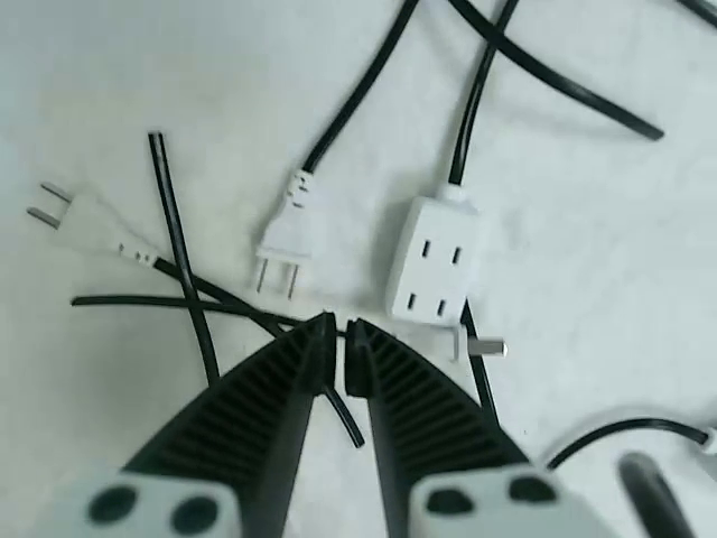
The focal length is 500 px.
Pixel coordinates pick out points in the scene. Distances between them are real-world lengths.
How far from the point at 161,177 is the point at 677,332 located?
0.723ft

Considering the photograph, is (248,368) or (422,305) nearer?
(248,368)

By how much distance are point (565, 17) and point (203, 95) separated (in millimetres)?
137

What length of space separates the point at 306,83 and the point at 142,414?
6.33 inches

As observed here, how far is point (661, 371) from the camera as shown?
0.716 feet

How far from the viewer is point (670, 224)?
0.202 metres

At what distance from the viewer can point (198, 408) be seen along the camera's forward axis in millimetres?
96

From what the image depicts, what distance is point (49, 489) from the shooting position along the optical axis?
240 millimetres

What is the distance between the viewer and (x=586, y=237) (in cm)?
20.4

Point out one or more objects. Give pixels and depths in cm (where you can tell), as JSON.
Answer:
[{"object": "crossing cord", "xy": [345, 421]}, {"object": "outlet block", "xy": [436, 258], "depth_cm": 18.8}]

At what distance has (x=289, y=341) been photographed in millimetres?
120

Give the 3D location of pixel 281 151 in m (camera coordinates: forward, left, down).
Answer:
(0.198, 0.034, -0.046)

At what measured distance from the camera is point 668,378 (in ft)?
0.719

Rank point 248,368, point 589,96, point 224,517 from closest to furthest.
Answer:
point 224,517 → point 248,368 → point 589,96

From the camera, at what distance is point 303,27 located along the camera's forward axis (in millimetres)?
187

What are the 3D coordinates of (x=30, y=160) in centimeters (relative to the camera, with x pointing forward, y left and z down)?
(20.1, 13.4, -4.3)

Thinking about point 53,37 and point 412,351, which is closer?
point 412,351

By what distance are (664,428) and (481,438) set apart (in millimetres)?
175
